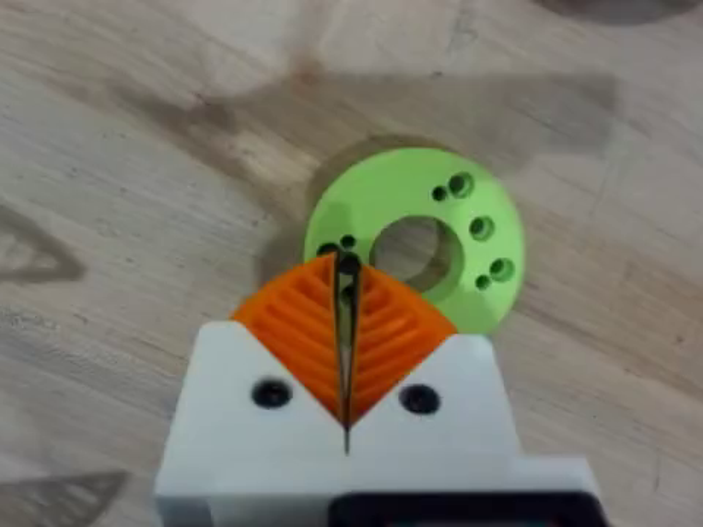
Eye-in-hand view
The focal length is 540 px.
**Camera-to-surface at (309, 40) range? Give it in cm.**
21.6

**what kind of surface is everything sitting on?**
a light wooden surface

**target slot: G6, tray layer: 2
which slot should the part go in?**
slot G6

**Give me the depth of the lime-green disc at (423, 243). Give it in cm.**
21.7

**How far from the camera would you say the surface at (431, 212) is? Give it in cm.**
19.9

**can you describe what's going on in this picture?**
a white gripper with orange ribbed fingertips is seen from above, its fingers close together over the edge of a bright green ring. the ring has a big hole in the middle and several smaller ones around it. shadows fall across the wood grain around it.

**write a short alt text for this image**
a gripper with orange ribbed fingers reaches over a green ring with holes in it.

